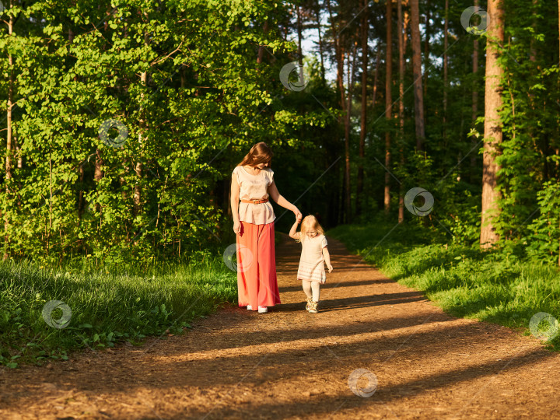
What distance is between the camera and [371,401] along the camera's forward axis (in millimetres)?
3753

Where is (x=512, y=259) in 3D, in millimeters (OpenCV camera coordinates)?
(4768, 1014, 10690)

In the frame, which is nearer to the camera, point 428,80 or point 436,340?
point 436,340

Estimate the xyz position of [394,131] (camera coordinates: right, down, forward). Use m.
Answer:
(5.21, -3.55, 23.66)

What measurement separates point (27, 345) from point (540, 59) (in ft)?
43.1

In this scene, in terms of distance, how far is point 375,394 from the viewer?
12.9 ft

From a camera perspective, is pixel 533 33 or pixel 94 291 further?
pixel 533 33

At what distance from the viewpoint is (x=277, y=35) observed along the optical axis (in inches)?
468

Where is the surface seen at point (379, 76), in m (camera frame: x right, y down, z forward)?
(7.95, -10.61, 41.43)

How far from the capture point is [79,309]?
213 inches

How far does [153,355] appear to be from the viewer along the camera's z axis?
4.83 m

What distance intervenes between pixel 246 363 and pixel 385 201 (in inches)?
1023

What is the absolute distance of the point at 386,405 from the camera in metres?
3.70

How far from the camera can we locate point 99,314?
18.2 feet

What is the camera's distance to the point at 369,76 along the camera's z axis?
4259 cm

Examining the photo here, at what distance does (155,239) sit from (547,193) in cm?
803

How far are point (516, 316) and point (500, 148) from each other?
6435 mm

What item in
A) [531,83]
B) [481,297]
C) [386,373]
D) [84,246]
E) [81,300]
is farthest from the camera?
[531,83]

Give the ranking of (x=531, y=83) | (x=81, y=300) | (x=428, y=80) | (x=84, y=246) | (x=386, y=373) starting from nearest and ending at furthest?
(x=386, y=373)
(x=81, y=300)
(x=84, y=246)
(x=531, y=83)
(x=428, y=80)

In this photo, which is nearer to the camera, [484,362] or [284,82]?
[484,362]

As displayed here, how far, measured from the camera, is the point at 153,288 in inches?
271

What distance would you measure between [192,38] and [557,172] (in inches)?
408

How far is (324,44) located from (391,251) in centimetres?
2659
